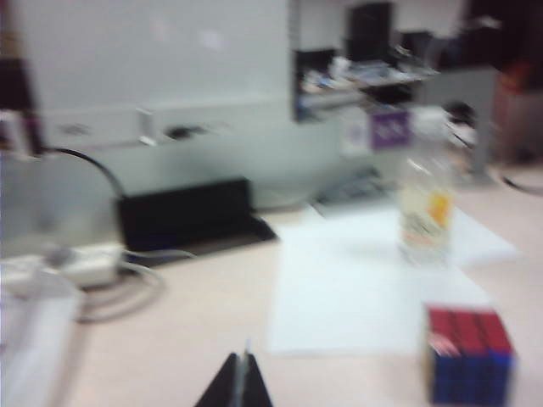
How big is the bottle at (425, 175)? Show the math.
Real size ≈ 19.1 cm
Endpoints: (425, 111), (425, 263)
Size in pixels = 263 - 111 = 152 px
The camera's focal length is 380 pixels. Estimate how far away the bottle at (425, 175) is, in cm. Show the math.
Distance from the camera = focal length · real size / size in pixels = 380 · 19.1 / 152 = 47.8 cm
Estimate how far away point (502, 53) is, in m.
0.979
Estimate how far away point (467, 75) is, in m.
0.754
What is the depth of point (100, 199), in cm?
65.8
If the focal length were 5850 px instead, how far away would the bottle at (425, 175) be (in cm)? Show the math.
Distance from the camera = focal length · real size / size in pixels = 5850 · 19.1 / 152 = 735.1 cm
